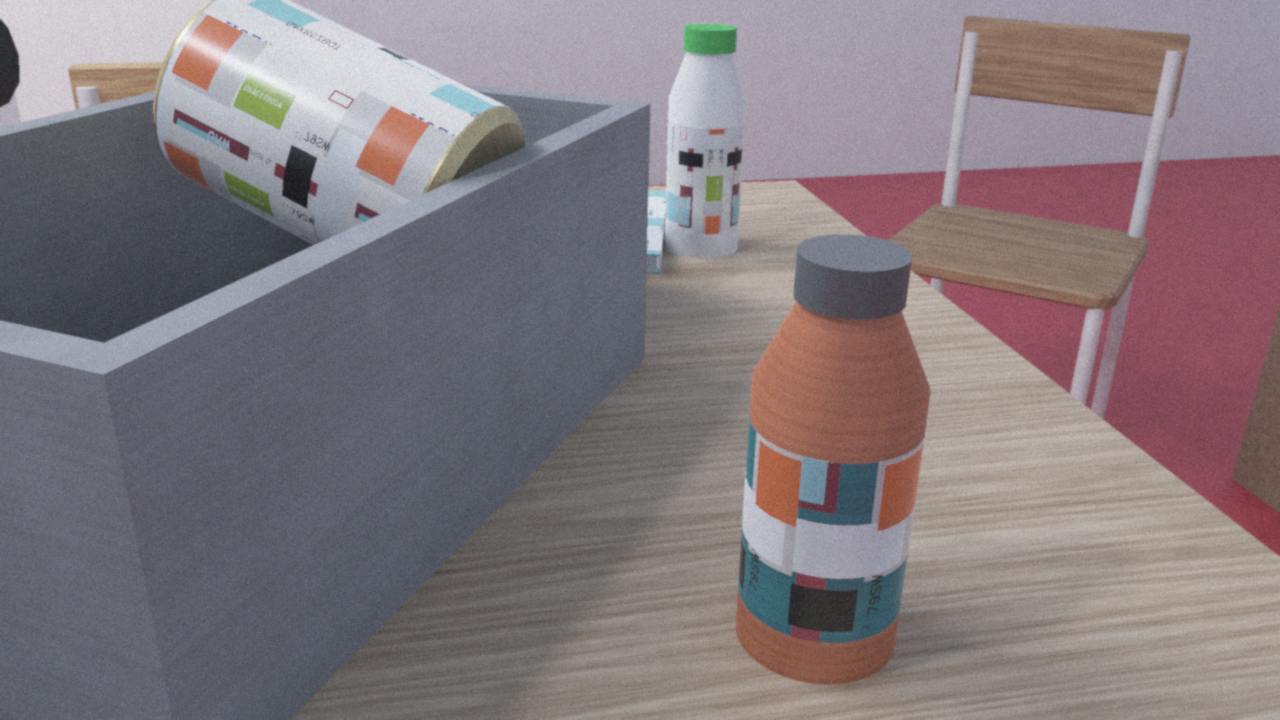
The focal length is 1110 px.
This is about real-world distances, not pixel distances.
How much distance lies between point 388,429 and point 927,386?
6.05 inches

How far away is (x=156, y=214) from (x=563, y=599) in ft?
0.85

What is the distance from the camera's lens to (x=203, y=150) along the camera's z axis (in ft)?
1.23

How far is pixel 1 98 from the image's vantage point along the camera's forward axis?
2.106 ft

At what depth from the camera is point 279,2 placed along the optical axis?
38.5 cm

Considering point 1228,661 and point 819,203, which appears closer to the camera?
point 1228,661

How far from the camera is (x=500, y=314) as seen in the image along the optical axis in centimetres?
37.8

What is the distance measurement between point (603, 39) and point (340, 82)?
3.72 m

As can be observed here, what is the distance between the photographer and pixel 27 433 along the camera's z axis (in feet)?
0.78

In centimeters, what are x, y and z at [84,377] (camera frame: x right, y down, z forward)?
(-11.2, 0.4, 22.3)

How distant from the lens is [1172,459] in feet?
7.63

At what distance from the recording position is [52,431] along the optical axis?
23.4cm

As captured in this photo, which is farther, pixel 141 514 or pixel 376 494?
pixel 376 494

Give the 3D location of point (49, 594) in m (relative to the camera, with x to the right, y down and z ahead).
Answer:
(-0.137, 0.054, 0.257)

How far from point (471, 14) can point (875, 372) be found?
3.75m

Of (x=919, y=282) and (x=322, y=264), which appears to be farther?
(x=919, y=282)

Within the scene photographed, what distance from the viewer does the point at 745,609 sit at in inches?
12.94
